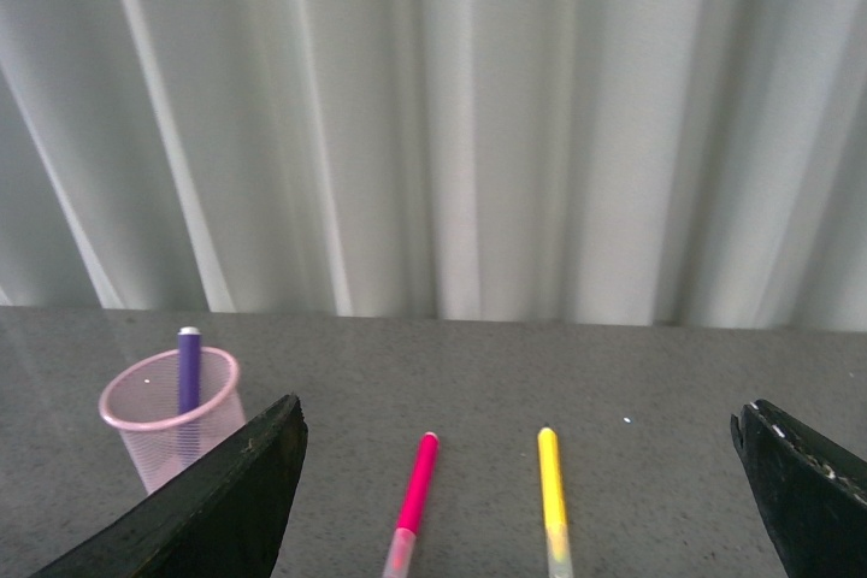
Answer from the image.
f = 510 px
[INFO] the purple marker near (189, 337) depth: 37.3 centimetres
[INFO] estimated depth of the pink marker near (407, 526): 36.9 centimetres
